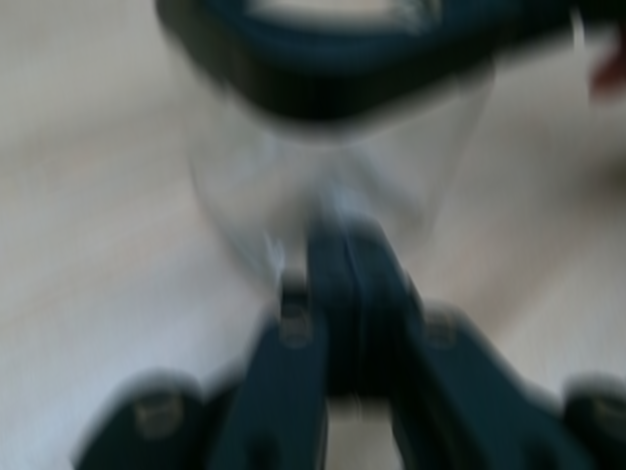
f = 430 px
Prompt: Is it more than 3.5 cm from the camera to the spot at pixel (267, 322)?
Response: Yes

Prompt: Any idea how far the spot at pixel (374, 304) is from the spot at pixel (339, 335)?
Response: 0.9 cm

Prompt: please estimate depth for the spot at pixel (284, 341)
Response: 6.9 cm

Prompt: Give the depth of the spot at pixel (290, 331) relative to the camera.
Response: 7.2 cm

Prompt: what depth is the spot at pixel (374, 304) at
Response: 8.2 cm

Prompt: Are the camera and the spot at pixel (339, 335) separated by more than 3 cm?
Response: Yes

